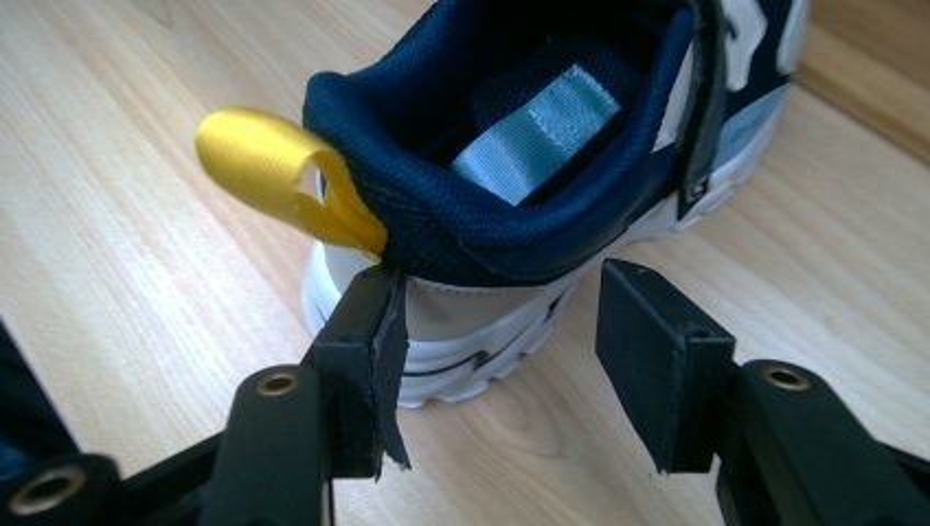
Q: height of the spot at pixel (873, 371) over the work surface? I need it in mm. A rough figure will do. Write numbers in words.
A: Zero millimetres
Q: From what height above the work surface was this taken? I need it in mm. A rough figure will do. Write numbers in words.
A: One hundred seventy-two millimetres
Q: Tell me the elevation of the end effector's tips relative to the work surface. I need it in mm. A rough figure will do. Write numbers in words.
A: Sixty-four millimetres
